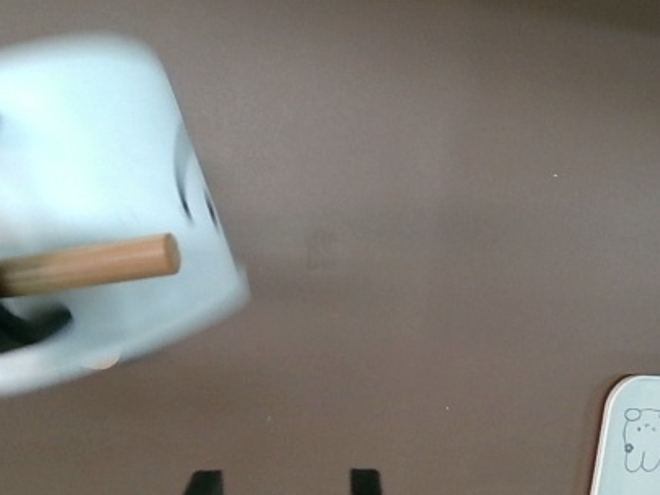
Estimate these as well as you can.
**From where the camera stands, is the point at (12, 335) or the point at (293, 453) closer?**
The point at (12, 335)

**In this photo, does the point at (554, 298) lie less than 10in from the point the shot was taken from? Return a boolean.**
False

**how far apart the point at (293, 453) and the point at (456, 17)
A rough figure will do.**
15in

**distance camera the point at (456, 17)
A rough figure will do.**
20in

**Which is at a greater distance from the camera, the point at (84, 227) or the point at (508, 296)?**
The point at (508, 296)

